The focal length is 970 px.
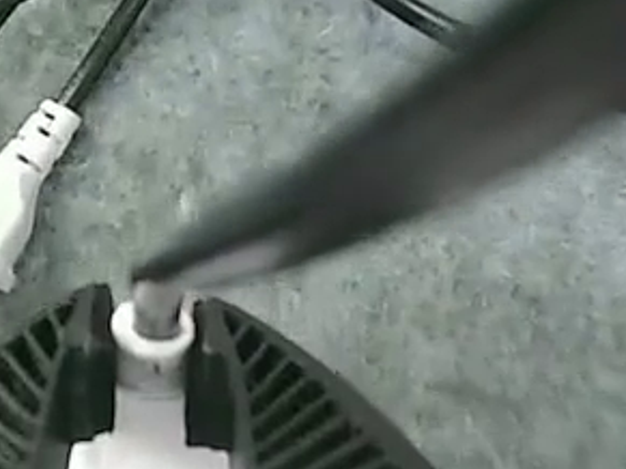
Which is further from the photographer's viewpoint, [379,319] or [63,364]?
[379,319]

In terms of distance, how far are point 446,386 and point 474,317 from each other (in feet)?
0.045

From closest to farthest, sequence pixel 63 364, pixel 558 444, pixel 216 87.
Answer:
pixel 63 364, pixel 558 444, pixel 216 87

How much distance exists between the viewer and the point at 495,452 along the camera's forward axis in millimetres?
181

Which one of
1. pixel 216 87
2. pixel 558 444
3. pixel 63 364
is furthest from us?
pixel 216 87

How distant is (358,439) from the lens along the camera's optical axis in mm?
104

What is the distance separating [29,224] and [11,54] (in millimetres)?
46

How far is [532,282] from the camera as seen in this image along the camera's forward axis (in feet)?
0.612

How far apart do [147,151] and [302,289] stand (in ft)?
0.152

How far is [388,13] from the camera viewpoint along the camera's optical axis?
8.13 inches

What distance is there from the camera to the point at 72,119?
0.680ft

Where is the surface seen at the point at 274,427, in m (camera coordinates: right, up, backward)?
(-0.004, -0.021, -0.108)

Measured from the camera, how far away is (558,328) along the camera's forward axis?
0.184 metres

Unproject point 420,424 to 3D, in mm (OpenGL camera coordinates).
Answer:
(19, -34, -184)

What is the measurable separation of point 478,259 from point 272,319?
41 millimetres

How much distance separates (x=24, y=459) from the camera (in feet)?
0.321

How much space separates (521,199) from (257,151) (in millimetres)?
53

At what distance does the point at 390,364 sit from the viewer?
0.186 meters

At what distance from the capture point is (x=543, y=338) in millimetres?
184

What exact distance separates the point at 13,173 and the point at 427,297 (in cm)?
8.8

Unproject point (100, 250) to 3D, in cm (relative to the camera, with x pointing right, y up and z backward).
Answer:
(-4.5, -0.4, -20.4)

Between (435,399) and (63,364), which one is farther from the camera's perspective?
(435,399)
